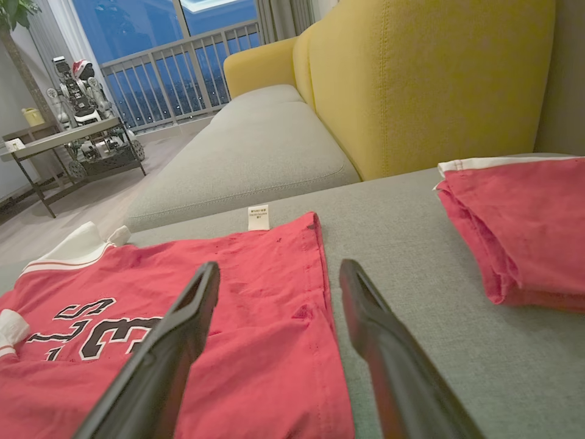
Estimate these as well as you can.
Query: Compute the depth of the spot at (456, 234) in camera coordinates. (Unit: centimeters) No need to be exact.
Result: 29 cm.
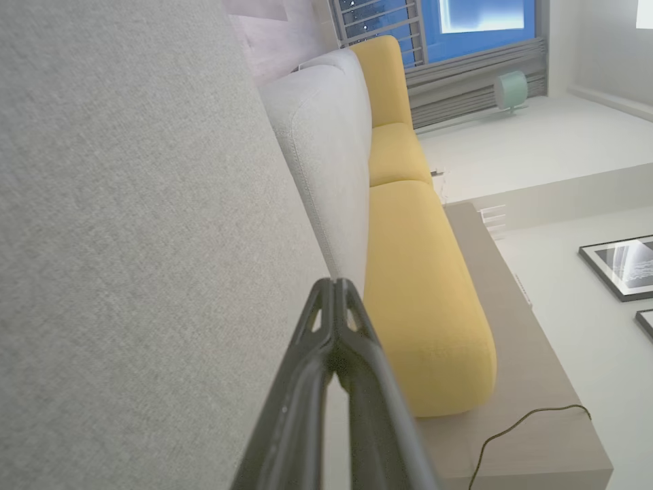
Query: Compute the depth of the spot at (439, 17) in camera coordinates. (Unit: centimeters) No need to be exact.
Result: 331 cm.
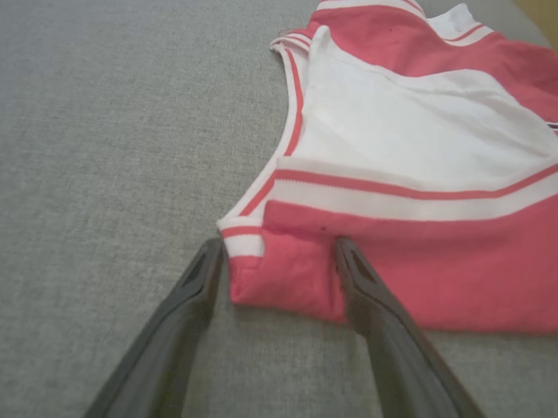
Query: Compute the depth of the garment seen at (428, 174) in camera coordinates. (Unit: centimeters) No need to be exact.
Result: 13 cm.
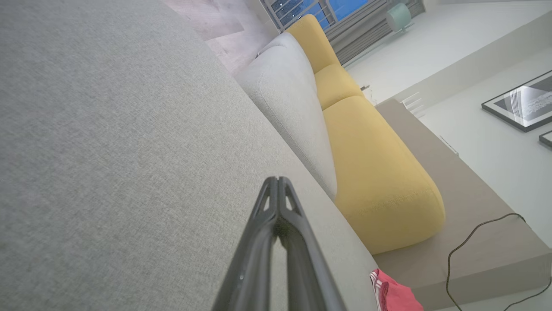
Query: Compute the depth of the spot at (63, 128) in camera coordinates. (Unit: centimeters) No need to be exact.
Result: 13 cm.
